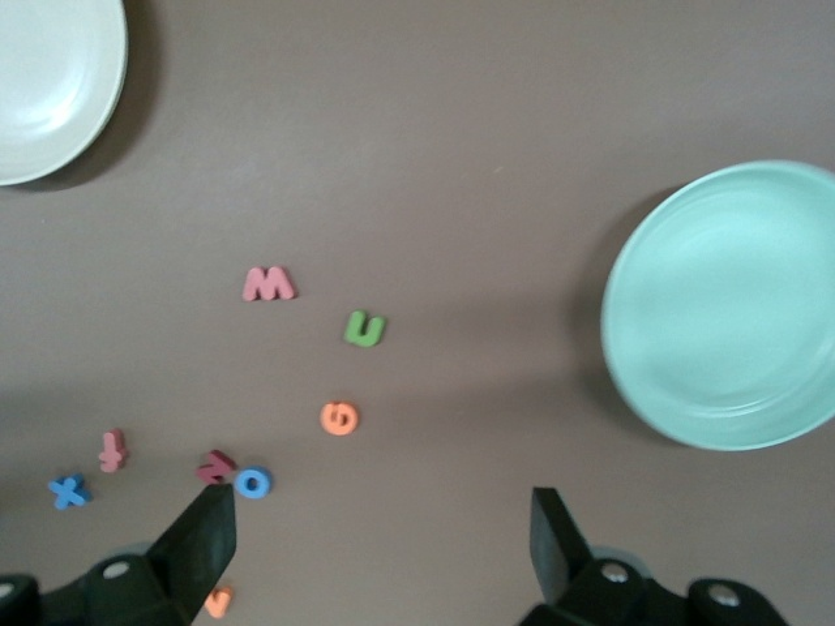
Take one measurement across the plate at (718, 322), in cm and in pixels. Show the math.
True size ≈ 19.5 cm
Opposite edges: (718, 171), (718, 449)
Size in the image = 449 - 171 = 278 px
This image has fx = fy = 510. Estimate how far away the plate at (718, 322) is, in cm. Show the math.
Depth = focal length * true size / size in the image = 510 * 19.5 / 278 = 35.8 cm
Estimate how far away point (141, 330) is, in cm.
37.7
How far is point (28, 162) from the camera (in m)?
0.338
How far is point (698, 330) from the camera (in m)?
0.363
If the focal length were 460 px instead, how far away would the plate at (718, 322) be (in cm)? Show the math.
Depth = focal length * true size / size in the image = 460 * 19.5 / 278 = 32.3 cm
